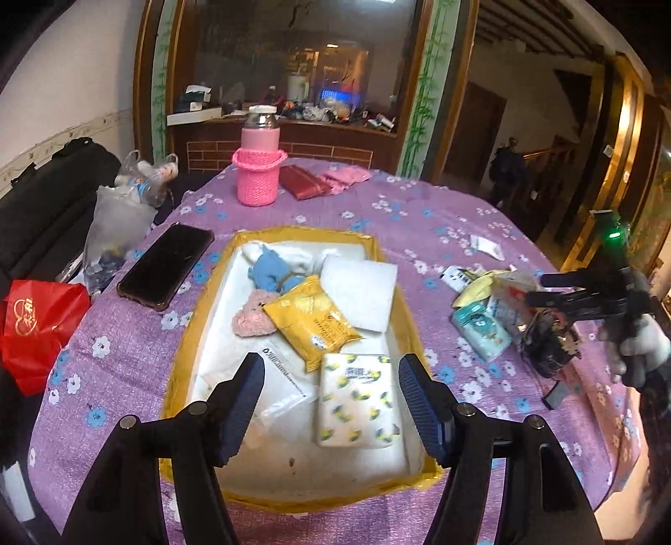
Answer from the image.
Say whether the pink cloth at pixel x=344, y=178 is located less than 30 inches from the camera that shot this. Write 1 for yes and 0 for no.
1
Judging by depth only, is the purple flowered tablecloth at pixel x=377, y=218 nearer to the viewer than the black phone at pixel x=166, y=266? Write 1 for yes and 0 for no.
0
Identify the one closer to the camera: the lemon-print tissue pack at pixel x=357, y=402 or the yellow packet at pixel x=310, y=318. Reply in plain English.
The lemon-print tissue pack.
